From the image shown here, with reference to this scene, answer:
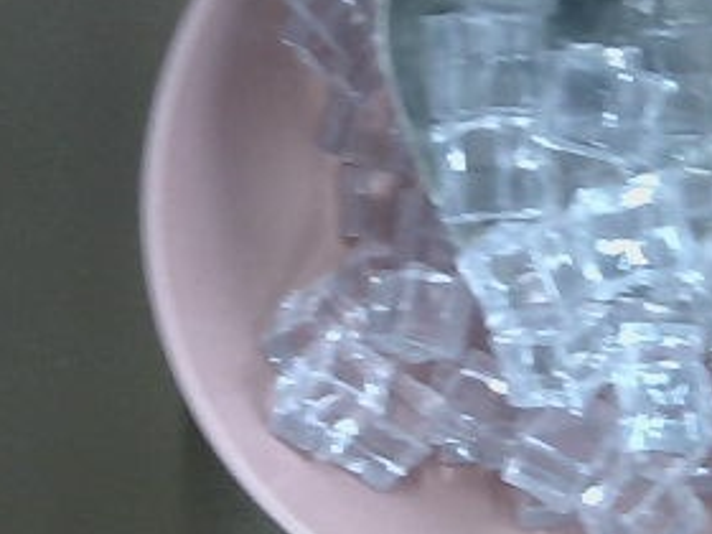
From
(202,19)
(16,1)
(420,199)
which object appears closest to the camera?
(202,19)

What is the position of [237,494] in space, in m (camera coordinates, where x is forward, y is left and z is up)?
(0.367, 0.036, -0.071)

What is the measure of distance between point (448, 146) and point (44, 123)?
142 mm

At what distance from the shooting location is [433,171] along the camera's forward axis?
0.899 feet

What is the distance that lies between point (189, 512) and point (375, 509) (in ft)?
0.29

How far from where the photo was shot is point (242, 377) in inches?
11.58

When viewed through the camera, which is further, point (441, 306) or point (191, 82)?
point (441, 306)

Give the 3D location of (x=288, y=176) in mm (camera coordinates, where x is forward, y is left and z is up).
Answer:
(333, 19, 25)

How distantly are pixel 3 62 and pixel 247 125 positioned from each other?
0.09m

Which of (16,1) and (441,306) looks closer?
(441,306)

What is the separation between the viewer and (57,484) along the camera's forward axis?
1.205 feet

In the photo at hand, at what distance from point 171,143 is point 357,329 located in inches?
2.85

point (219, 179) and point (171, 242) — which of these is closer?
point (171, 242)

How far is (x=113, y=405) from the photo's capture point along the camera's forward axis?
365mm

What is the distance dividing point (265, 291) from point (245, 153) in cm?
3.8

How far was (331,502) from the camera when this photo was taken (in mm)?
289

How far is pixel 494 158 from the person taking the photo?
27.2 centimetres

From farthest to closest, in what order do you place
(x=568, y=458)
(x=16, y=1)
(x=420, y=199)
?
(x=16, y=1) > (x=420, y=199) > (x=568, y=458)

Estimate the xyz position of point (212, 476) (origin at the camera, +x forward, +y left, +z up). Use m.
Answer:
(0.367, 0.044, -0.065)

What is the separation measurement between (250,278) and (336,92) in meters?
0.06

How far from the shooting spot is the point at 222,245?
0.30 m

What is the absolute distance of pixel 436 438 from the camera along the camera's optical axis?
1.031 ft

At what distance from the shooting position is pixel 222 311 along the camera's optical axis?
0.966 ft
